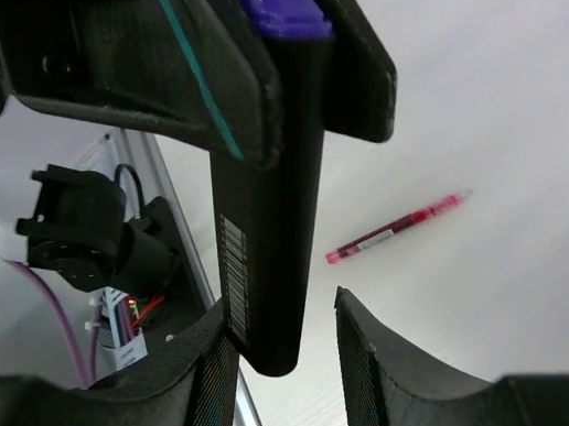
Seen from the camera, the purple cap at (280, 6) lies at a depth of 6.0 centimeters.
